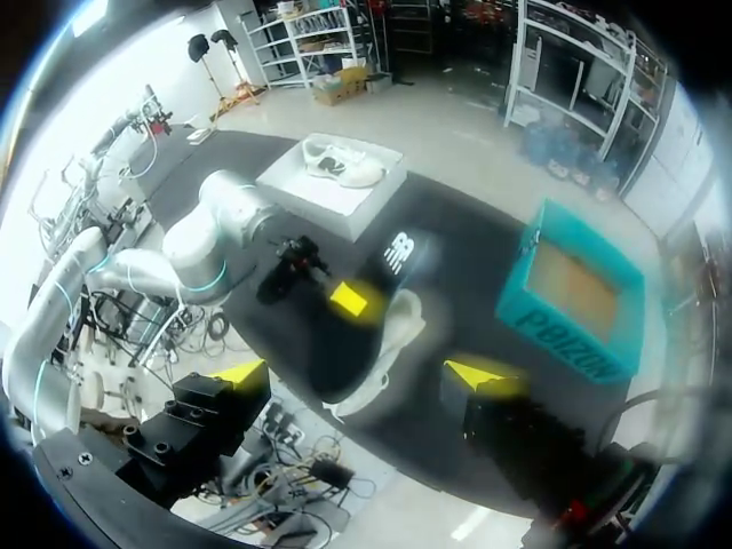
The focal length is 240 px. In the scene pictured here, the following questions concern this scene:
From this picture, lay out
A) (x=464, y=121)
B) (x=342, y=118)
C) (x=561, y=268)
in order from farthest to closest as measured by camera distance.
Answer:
(x=342, y=118) → (x=464, y=121) → (x=561, y=268)

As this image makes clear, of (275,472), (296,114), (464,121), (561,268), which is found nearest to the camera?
(561,268)

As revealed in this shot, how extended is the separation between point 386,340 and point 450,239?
0.327 metres

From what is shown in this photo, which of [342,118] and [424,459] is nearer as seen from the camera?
[424,459]

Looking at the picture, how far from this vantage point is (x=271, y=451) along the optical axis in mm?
936

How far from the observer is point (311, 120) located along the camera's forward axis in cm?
246.9

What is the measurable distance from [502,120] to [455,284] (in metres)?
2.836

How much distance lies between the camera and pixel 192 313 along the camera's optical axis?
1.513 m

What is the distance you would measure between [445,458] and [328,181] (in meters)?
0.837

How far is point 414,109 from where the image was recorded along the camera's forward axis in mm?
2290

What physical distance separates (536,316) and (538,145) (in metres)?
2.116

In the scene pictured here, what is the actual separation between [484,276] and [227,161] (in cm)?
119.9

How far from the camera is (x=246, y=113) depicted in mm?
3094

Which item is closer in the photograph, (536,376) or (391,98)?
(536,376)

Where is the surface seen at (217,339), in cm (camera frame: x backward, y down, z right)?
(-140.1, 42.0, -95.1)

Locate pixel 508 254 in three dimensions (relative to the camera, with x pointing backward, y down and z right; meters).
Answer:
(-0.545, -0.059, 0.394)

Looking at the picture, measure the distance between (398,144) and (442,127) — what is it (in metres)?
0.593

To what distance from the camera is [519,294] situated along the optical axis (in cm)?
36.9

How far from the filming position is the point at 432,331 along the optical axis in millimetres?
500

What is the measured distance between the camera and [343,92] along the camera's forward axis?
2473 millimetres

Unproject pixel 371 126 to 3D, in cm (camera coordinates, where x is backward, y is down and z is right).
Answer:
(-220.8, -160.1, 13.4)

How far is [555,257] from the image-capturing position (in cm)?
50.4

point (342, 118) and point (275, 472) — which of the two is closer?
point (275, 472)
